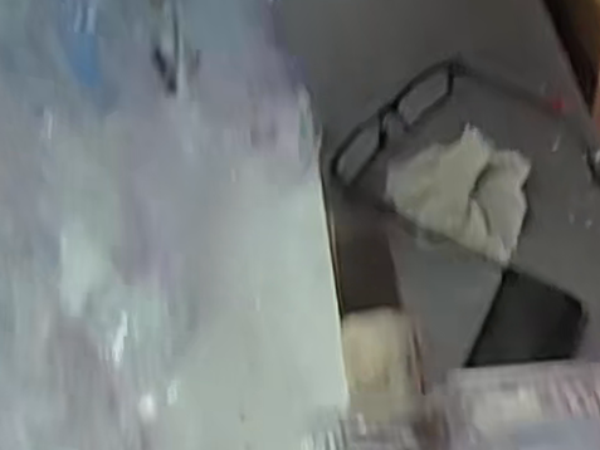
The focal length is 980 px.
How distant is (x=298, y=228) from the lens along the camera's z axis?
21.48 inches

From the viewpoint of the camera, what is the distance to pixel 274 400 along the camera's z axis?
0.49 meters

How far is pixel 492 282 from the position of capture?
0.62 metres

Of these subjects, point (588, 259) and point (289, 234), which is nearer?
point (289, 234)

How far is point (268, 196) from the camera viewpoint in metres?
0.54

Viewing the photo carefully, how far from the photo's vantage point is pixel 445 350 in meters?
0.65

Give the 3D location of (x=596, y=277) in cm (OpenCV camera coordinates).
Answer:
(18.8, 3.3, 61.4)

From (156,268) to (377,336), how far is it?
11.2 cm

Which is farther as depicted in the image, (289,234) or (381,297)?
(381,297)

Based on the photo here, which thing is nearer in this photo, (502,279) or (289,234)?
(289,234)

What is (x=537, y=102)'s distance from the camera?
70.1 centimetres

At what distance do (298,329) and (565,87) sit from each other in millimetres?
320

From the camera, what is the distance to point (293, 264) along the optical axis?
537 millimetres

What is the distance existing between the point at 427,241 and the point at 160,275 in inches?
8.57

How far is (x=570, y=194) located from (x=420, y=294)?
0.13m

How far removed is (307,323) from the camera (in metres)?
0.53

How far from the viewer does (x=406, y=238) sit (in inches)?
24.97

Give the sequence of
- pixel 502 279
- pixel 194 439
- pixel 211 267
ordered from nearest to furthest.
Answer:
pixel 194 439 < pixel 211 267 < pixel 502 279

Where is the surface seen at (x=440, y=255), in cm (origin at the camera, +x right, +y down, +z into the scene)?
(9.1, 2.0, 63.1)

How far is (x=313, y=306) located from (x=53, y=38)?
20.0 cm

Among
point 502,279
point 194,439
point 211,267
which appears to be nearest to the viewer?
point 194,439

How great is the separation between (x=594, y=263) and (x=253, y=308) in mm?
239

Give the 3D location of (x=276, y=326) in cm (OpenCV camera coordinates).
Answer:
(-1.2, 5.3, 51.8)
